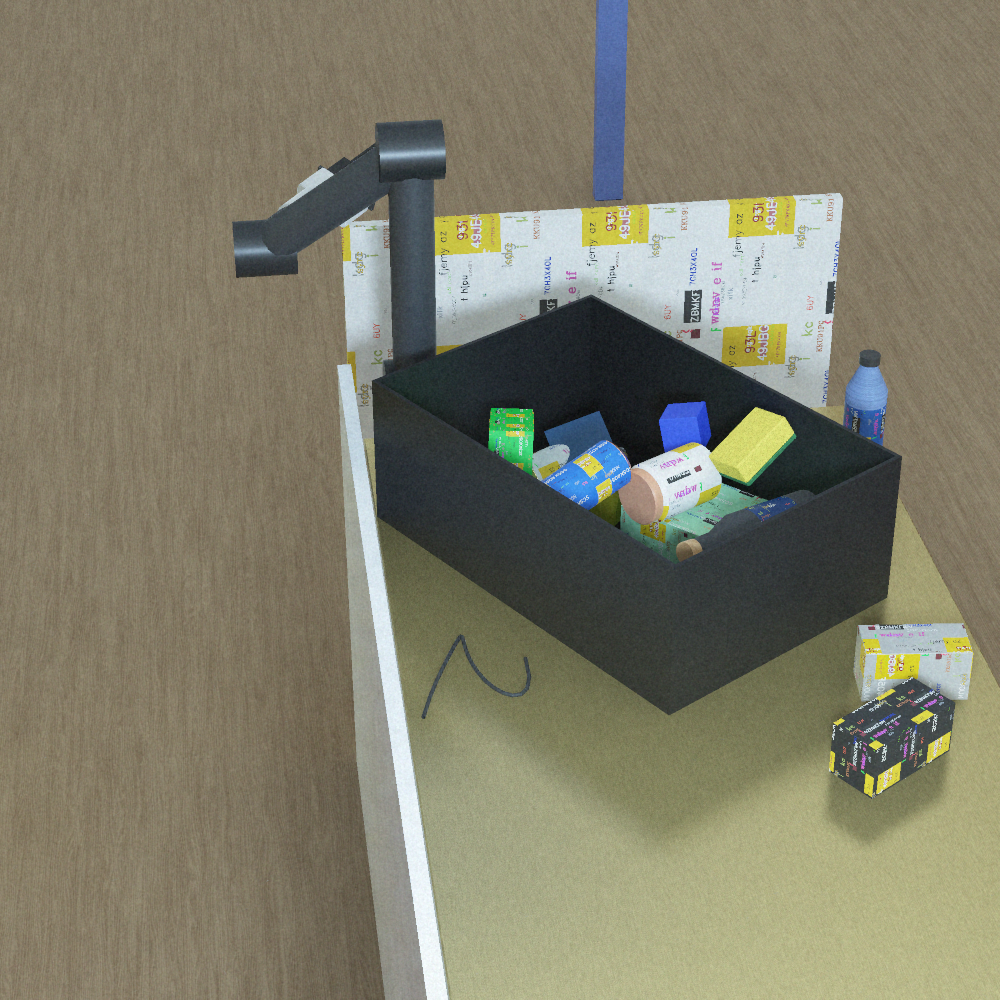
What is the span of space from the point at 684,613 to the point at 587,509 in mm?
257

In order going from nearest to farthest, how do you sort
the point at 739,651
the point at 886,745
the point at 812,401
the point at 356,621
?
the point at 886,745 → the point at 739,651 → the point at 356,621 → the point at 812,401

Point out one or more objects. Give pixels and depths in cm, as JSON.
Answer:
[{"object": "bottle", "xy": [866, 398], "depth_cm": 321.2}, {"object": "sponge", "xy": [752, 446], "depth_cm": 295.4}]

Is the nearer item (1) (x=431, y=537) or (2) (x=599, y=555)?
(2) (x=599, y=555)

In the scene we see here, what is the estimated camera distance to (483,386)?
321.8 centimetres

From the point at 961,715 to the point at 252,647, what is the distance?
5.123 ft

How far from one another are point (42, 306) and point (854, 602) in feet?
8.78

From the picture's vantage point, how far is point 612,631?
283.6 cm

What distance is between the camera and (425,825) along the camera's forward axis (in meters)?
2.63

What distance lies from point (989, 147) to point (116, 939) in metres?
3.46

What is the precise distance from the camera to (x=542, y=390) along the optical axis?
10.835 ft

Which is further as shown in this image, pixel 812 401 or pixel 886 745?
pixel 812 401

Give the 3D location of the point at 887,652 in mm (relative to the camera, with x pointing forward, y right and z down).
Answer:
(2790, 478, 188)

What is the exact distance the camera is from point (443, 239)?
134.30 inches

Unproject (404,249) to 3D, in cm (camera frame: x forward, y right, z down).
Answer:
(310.4, -13.1, -34.4)

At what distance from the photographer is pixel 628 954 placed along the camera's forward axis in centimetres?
244.6

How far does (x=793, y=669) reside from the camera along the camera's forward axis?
2.88 metres

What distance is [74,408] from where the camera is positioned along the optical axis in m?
4.72
